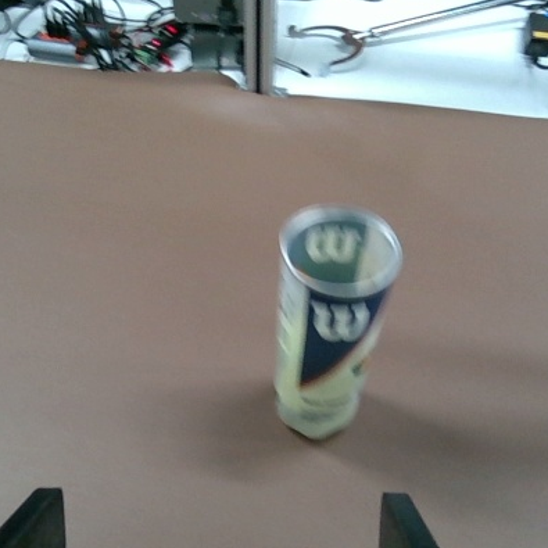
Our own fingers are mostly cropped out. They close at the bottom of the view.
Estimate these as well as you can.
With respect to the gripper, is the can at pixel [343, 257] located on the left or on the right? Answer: right
